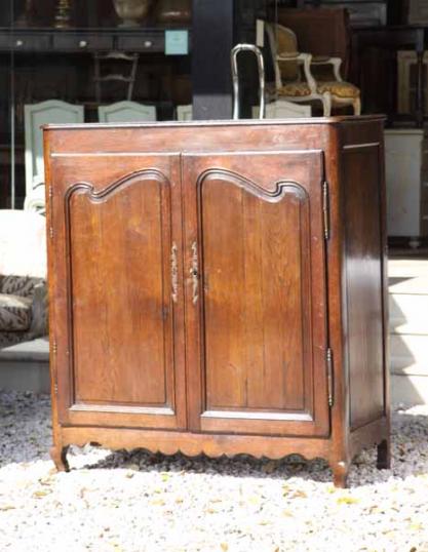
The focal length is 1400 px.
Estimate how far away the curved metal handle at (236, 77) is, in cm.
489.8
